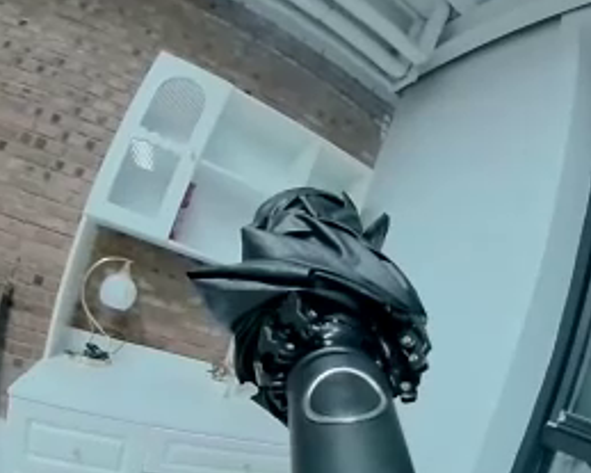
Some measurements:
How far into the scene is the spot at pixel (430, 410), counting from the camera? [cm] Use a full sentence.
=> The camera sees the spot at pixel (430, 410) at a depth of 95 cm.
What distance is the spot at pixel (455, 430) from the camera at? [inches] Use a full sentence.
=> Seen from the camera, the spot at pixel (455, 430) lies at a depth of 33 in.
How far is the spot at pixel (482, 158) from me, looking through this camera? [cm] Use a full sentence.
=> Relative to the camera, the spot at pixel (482, 158) sits at a depth of 127 cm.
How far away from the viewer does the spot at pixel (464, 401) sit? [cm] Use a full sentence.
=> The distance from the camera to the spot at pixel (464, 401) is 85 cm.
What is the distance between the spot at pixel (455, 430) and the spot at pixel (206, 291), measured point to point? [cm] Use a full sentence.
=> The real-world distance between the spot at pixel (455, 430) and the spot at pixel (206, 291) is approximately 102 cm.
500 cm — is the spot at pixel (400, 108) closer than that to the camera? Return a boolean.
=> True
